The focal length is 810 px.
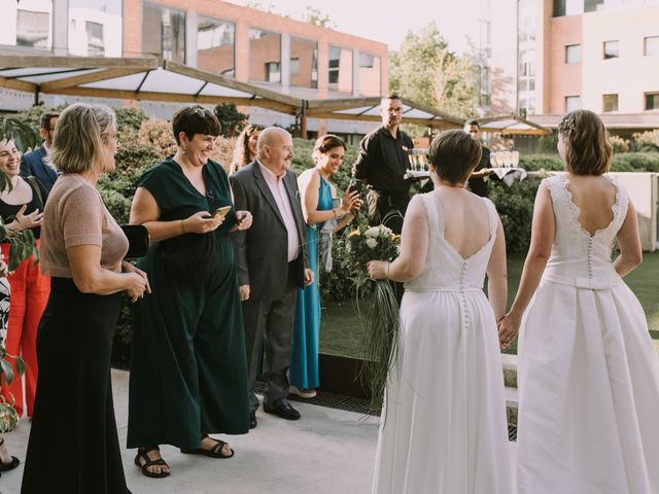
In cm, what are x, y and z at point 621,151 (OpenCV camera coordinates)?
(1344, -439, 3734)

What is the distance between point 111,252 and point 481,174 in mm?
5505

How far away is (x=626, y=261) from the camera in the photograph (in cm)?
435

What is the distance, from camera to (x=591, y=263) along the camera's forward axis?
4.17 meters

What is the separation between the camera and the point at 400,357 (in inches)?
152

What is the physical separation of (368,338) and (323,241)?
99.7 inches

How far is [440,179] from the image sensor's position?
3855mm

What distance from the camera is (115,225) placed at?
12.4 ft

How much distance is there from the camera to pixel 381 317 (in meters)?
3.96

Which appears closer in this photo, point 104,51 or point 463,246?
point 463,246

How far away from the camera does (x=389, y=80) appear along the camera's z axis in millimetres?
73000

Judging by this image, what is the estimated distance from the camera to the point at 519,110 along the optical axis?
65.9 metres

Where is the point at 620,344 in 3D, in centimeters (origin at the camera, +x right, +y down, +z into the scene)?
(146, 49, 408)

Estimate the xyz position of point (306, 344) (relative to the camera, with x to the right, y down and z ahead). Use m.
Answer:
(-0.18, 0.77, 6.45)

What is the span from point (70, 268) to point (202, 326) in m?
1.57

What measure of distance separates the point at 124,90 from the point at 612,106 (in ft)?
149

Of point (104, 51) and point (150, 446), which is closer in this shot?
point (150, 446)

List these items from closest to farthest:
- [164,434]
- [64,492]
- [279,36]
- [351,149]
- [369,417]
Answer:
1. [64,492]
2. [164,434]
3. [369,417]
4. [351,149]
5. [279,36]

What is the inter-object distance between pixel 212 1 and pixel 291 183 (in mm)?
36790

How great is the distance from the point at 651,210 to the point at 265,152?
11.3 metres

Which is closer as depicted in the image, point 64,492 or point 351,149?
point 64,492

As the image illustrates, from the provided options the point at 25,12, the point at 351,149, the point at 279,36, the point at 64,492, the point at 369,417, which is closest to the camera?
the point at 64,492

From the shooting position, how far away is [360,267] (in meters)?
4.16
